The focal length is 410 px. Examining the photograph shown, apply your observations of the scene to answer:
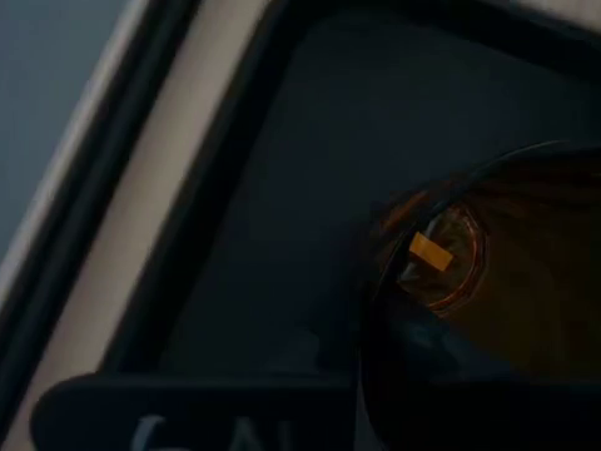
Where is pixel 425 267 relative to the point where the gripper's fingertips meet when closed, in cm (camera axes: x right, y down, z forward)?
(4.0, 0.0, 8.0)

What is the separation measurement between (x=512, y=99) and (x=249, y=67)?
140 millimetres

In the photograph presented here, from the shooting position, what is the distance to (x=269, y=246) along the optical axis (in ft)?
0.689

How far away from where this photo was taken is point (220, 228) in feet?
0.695

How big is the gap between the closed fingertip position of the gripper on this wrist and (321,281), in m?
0.098

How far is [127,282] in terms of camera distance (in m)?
0.199

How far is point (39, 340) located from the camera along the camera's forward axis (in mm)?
197

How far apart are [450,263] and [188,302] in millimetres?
129

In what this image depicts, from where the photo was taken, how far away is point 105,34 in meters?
0.223

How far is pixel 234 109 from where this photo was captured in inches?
8.07

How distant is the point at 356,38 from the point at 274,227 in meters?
0.116

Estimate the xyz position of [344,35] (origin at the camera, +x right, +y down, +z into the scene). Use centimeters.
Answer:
(2.5, -10.7, 22.7)

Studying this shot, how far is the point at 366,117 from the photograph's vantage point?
0.719 feet

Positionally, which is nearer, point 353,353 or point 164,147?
point 353,353

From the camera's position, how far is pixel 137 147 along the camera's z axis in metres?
0.212

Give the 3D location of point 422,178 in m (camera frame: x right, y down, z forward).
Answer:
(0.064, -0.025, 0.208)

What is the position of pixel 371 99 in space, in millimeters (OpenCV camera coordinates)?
(39, -69, 221)

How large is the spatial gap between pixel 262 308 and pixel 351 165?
0.087m

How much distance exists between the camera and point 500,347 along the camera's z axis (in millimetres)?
176

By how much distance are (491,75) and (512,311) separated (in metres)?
0.126

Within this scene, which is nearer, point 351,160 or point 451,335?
point 451,335

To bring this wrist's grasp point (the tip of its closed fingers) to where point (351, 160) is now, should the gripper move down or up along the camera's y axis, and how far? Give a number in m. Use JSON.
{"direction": "up", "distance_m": 0.055}

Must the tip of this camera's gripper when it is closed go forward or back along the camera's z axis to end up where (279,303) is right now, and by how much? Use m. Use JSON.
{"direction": "forward", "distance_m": 0.097}

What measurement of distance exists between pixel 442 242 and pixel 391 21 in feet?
0.421
